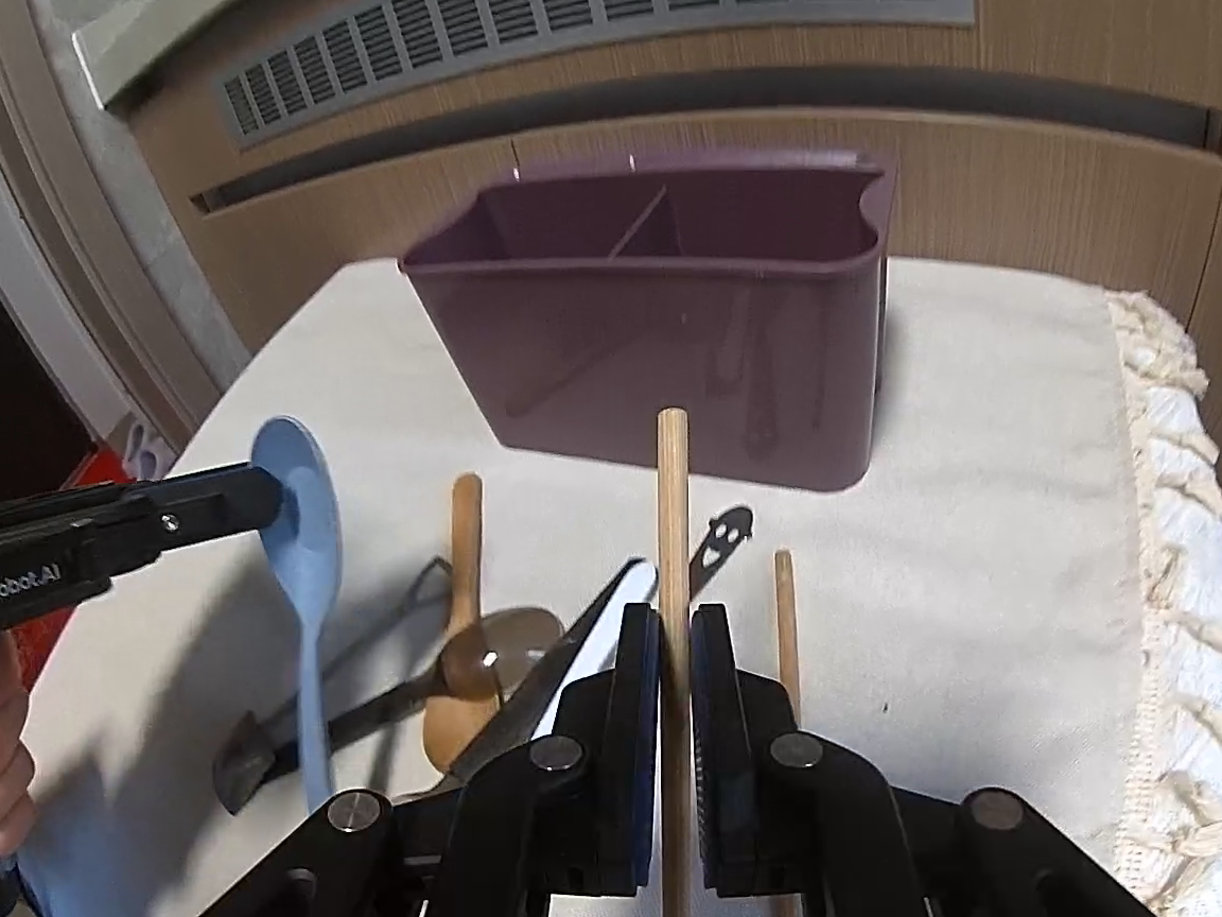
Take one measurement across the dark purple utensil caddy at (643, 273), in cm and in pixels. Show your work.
Physical size ≈ 12.9 cm
Opposite edges: (627, 461), (654, 157)
Size in the image = √((654 - 627)² + (461 - 157)²) = 305 px
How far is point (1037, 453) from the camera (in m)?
0.24
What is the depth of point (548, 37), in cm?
32.3
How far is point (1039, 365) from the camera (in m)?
0.27
